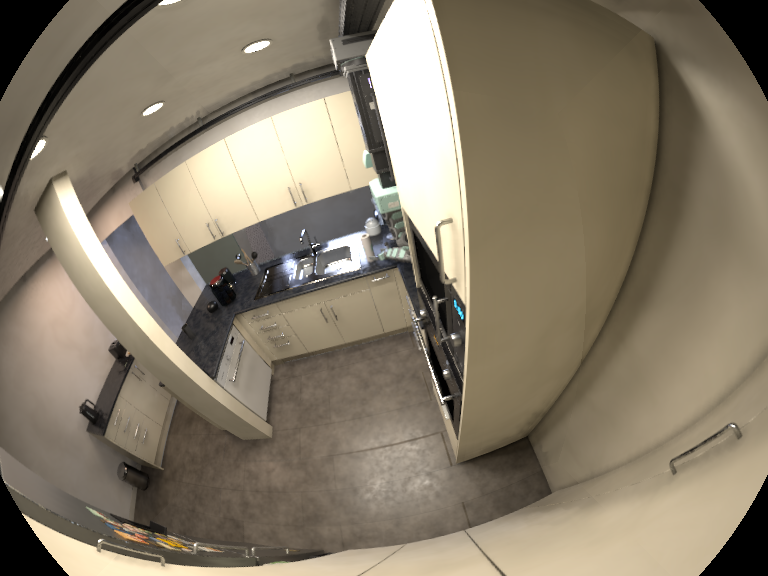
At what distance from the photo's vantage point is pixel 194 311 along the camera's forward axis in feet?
7.240

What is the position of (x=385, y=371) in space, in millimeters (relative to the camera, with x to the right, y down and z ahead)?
(14, 778, 2313)

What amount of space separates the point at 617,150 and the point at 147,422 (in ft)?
12.800

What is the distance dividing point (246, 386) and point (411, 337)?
164.7cm

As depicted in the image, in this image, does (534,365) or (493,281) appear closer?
(493,281)

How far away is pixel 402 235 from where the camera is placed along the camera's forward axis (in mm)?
1399

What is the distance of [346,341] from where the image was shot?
2.467 meters

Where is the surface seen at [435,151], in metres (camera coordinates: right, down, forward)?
(0.090, -0.239, 0.400)

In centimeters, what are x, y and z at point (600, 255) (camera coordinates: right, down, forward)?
(53.4, -8.0, 47.3)

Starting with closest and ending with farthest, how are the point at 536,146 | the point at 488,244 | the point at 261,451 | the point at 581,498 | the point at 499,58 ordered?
the point at 499,58 < the point at 536,146 < the point at 488,244 < the point at 581,498 < the point at 261,451

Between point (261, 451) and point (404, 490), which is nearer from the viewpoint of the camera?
point (404, 490)

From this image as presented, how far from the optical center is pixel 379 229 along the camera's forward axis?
8.006 ft

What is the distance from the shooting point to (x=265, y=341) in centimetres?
230.1

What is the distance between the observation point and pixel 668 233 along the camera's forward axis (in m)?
0.354

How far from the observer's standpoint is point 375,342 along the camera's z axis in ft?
8.557

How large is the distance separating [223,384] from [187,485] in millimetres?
1517

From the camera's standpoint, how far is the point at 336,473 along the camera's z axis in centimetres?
163.2

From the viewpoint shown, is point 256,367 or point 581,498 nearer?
point 581,498

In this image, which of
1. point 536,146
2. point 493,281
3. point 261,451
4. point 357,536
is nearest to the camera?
point 536,146

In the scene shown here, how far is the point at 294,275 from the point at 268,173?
3.056ft

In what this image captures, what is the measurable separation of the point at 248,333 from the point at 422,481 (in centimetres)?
198.4

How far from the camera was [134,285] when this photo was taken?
92.44 inches

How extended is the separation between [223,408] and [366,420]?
3.837 feet
